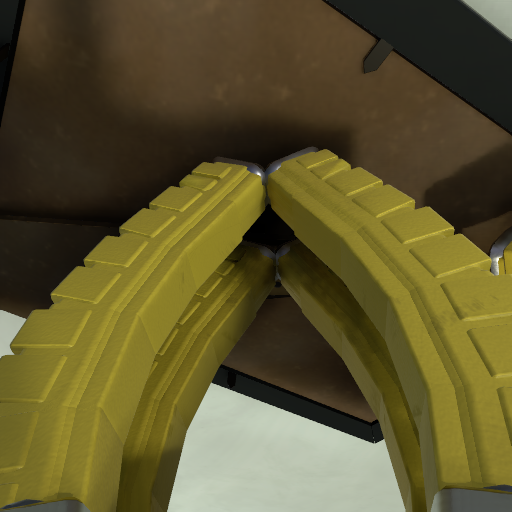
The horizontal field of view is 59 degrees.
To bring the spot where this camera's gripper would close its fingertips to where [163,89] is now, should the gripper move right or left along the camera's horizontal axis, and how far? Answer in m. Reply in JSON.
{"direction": "left", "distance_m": 0.032}

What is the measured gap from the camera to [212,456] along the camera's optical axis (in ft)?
1.09

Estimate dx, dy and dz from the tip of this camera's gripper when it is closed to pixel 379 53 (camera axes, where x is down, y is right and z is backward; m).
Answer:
(-0.041, 0.027, 0.028)

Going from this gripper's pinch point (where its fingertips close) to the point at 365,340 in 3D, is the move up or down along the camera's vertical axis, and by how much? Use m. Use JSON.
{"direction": "down", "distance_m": 0.033}

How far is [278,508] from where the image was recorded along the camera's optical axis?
0.40m

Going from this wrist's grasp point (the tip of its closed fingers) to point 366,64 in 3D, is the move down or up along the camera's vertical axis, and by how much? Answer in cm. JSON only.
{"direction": "up", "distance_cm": 3.9}

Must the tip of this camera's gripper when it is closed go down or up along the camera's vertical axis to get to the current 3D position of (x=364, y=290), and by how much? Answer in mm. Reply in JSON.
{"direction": "down", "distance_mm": 19}

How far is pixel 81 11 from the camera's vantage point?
11.8 cm

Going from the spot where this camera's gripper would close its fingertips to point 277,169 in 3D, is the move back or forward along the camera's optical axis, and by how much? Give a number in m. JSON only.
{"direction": "back", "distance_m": 0.019}

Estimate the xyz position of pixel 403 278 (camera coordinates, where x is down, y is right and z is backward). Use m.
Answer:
(0.004, 0.028, -0.087)

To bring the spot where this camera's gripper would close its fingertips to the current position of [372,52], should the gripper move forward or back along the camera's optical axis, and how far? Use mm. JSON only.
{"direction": "back", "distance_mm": 28}

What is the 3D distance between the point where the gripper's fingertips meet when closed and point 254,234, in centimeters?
1.6

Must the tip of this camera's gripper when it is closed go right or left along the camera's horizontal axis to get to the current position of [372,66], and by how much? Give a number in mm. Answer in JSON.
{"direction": "right", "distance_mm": 26}

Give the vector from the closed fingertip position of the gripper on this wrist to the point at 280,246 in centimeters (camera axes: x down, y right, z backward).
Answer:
(0.8, 0.3, -0.2)

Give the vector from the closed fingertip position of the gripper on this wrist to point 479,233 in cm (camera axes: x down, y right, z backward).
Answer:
(0.4, 7.2, -1.1)

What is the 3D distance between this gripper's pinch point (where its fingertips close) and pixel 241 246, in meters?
0.01

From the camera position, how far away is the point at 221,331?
0.13 m
